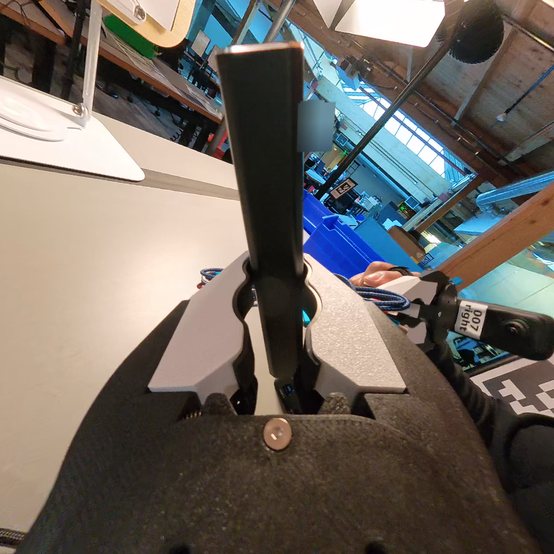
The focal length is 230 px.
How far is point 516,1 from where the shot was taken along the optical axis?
230.4cm

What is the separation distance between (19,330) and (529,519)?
0.488 m

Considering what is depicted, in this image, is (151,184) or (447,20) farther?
(447,20)

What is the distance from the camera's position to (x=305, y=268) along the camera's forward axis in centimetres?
11.7

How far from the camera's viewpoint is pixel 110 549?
3.7 cm

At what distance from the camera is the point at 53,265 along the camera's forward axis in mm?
180

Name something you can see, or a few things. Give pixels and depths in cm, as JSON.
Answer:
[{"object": "black hub", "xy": [263, 150], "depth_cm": 7.3}]

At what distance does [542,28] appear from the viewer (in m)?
2.453

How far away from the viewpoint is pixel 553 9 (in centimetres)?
227.9

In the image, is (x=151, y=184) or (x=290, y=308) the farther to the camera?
(x=151, y=184)

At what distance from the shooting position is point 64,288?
0.173 metres

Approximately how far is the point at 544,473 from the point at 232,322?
44.9cm

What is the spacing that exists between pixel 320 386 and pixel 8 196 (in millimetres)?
286

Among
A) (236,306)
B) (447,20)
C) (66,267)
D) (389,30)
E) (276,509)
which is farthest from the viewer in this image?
(389,30)

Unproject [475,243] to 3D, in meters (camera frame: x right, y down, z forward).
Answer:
(1.261, -0.216, 1.478)

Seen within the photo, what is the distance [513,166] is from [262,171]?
6.463m

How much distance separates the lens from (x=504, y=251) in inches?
55.09

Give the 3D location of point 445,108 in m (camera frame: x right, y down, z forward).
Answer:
(3.354, -3.342, 4.614)
